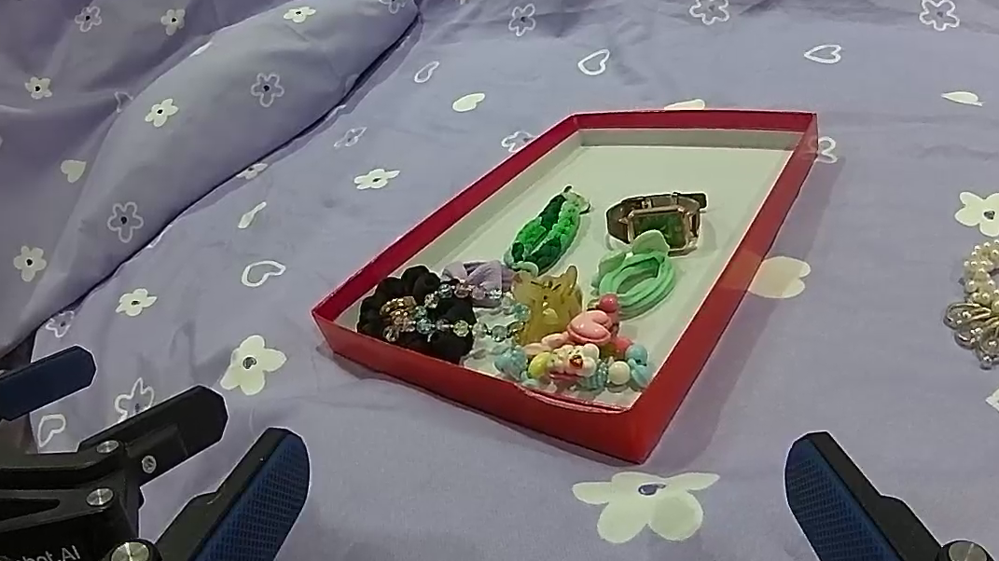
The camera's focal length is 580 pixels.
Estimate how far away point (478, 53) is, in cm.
68.5
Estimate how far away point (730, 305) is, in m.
0.25
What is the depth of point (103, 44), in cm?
58.4
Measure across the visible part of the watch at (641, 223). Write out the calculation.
Real size ≈ 5.5 cm
Opposite edges: (606, 223), (700, 223)
Apparent size = 700 - 606 = 94 px
